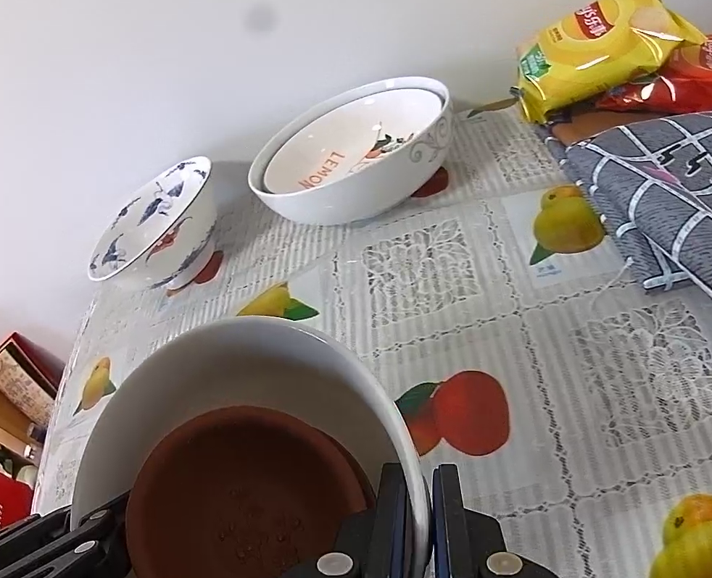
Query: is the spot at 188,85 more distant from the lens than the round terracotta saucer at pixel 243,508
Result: Yes.
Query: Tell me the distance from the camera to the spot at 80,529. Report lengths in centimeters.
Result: Close to 10.7 cm.
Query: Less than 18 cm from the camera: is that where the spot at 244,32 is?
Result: No.
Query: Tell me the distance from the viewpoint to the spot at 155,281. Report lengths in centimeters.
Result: Roughly 42.5 cm from the viewpoint.
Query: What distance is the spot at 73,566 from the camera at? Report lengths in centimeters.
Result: It's roughly 8.1 cm from the lens.
